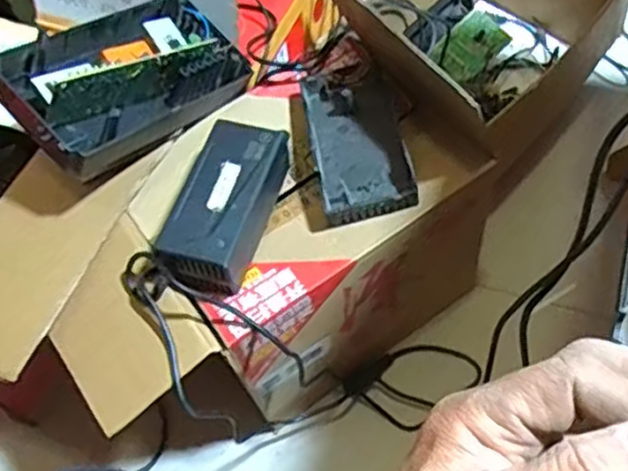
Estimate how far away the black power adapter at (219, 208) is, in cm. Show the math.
Opposite edges: (259, 127), (187, 286)
Real span ≈ 16.3 cm
Apparent span = sqrt((259 - 187)^2 + (286 - 127)^2) = 175 px
Focal length ≈ 700 px
Depth = focal length * real span / apparent span = 700 * 16.3 / 175 = 65.2 cm
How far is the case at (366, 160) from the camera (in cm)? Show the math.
Opposite edges: (313, 77), (344, 225)
Real span ≈ 15.1 cm
Apparent span = sqrt((344 - 313)^2 + (225 - 77)^2) = 151 px
Depth = focal length * real span / apparent span = 700 * 15.1 / 151 = 70.0 cm
